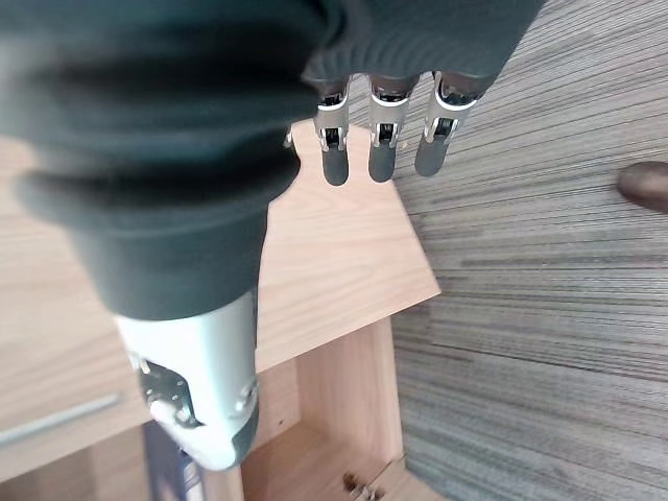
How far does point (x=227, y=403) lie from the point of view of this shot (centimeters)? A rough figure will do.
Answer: 8 cm from the camera.
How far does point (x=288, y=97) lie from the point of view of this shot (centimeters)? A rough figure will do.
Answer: 5 cm from the camera.
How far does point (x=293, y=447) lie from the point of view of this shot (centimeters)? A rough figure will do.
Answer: 72 cm from the camera.
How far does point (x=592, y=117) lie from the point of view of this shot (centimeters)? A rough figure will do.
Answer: 48 cm from the camera.
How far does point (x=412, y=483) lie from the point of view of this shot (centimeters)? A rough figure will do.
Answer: 72 cm from the camera.
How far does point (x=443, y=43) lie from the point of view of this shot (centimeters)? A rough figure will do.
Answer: 6 cm from the camera.
